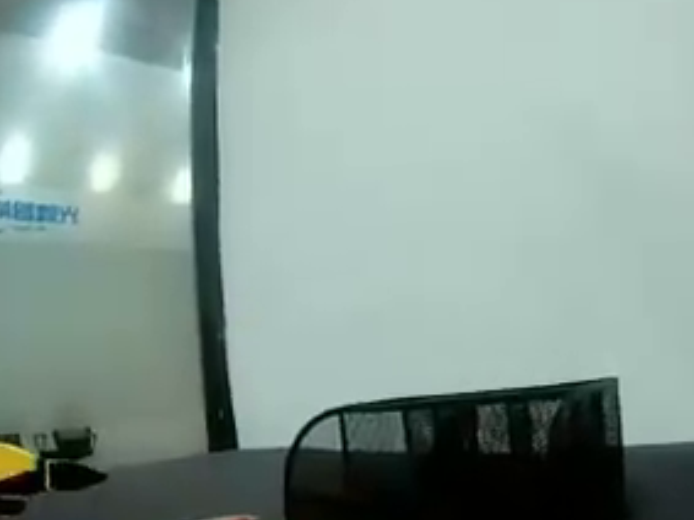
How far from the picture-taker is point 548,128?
0.675 meters

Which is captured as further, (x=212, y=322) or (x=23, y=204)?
(x=212, y=322)

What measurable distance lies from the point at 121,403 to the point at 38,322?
0.249 metres

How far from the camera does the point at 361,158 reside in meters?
0.921

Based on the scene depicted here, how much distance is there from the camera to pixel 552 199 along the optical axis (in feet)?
2.171

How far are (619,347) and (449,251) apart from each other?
0.291 metres

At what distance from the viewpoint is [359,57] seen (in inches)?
37.66

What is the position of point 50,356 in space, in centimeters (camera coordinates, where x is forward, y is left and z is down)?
(91.3, 60.1, 17.2)

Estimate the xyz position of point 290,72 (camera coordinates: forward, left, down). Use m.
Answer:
(1.104, 0.125, -0.423)

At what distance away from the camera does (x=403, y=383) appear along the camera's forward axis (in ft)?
2.630

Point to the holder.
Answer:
(457, 469)

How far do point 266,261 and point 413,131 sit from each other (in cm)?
42.5

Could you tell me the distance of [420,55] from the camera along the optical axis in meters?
0.851

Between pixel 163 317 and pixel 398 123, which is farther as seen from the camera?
pixel 163 317

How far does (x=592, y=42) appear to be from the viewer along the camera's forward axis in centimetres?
63.3

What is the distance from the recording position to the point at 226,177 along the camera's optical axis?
1.234 metres

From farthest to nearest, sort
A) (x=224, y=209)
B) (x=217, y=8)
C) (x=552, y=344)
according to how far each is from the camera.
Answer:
(x=217, y=8) → (x=224, y=209) → (x=552, y=344)

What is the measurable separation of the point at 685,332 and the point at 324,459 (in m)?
0.447
